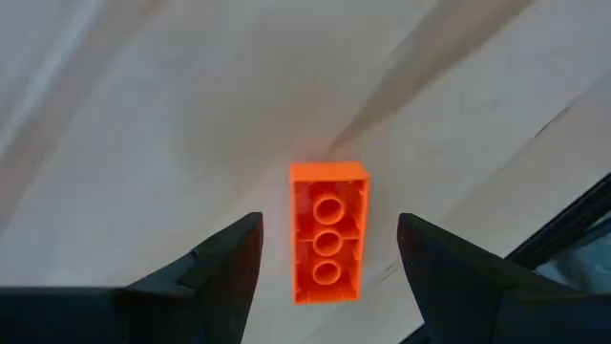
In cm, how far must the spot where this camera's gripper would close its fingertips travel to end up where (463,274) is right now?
4.6

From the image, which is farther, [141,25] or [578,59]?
[578,59]

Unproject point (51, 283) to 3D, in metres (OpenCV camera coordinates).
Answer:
(-0.127, 0.053, 0.151)

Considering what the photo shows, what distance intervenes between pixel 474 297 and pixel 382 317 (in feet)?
0.414

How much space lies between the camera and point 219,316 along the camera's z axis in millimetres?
64

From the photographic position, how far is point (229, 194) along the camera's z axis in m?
0.144

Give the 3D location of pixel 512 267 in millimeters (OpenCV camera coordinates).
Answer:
(47, 21, 70)

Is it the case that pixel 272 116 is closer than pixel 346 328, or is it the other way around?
pixel 272 116

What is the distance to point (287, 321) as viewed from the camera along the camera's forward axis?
17.5cm

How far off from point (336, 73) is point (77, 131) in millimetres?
110

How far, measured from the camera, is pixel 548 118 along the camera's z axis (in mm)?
146

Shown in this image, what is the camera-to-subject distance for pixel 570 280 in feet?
0.606

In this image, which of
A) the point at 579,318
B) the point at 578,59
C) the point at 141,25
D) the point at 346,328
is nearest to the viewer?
the point at 579,318

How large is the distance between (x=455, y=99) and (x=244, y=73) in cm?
9.4

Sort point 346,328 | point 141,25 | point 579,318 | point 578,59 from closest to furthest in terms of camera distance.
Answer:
point 579,318 → point 141,25 → point 578,59 → point 346,328

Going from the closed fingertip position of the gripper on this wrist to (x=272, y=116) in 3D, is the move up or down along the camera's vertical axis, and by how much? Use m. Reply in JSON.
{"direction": "up", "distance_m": 0.044}

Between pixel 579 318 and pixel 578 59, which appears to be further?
pixel 578 59

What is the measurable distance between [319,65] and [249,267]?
0.279 feet

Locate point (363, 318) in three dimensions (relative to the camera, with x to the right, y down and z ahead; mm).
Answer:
(32, 84, 179)

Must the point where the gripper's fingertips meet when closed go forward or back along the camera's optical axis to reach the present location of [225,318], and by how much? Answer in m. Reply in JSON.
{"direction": "back", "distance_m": 0.041}

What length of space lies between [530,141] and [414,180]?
60 mm

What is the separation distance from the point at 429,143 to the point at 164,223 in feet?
0.427

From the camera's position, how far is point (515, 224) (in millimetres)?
167

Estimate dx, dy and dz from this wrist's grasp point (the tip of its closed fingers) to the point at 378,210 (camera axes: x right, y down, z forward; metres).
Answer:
(0.025, -0.001, 0.045)

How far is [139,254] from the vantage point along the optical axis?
0.150 meters

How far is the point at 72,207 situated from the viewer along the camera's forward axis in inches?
5.45

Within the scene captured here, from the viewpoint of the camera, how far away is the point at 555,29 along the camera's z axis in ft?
0.434
